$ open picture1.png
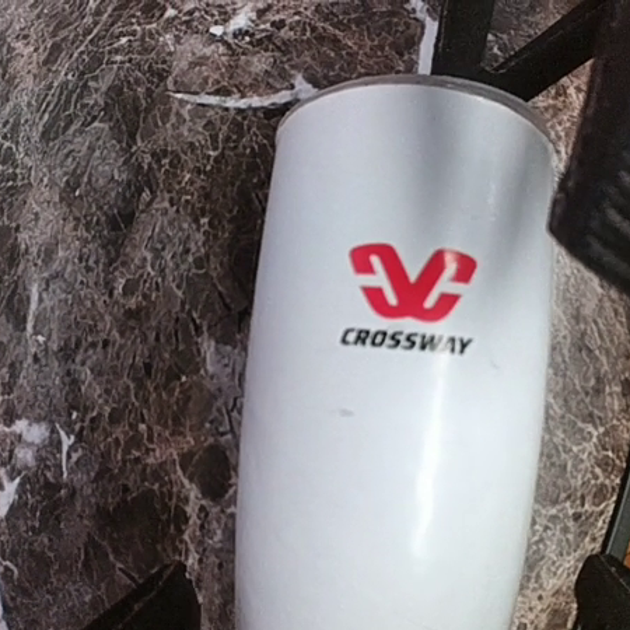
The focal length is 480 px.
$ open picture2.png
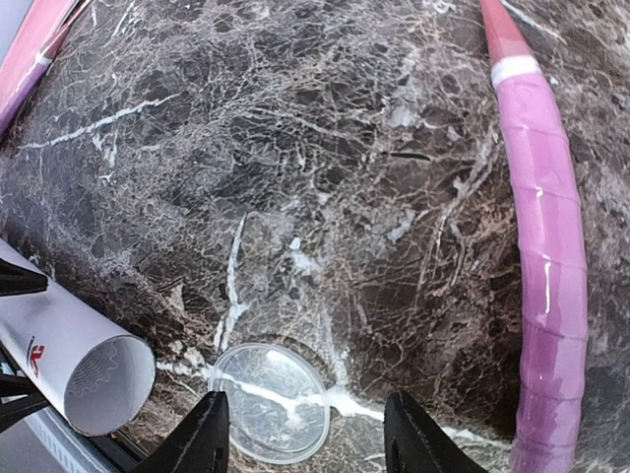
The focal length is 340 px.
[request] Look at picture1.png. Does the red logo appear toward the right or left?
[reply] right
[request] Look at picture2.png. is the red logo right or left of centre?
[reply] left
